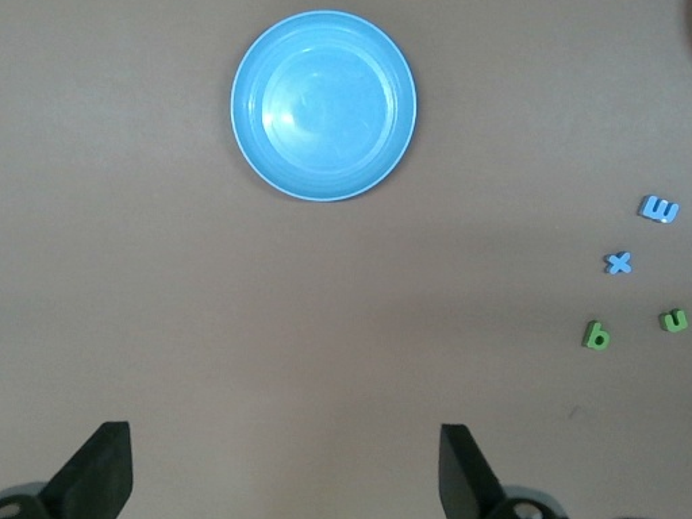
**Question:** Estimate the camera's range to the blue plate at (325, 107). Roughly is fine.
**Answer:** 578 mm

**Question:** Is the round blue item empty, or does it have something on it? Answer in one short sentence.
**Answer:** It is empty.

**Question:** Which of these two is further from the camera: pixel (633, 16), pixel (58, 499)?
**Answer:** pixel (633, 16)

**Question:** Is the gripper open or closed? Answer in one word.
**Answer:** Open

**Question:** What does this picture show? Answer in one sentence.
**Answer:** A robot gripper's two dark fingers are seen above a plain greyish-brown surface with a round blue plate and a few small blue and green letters on it.

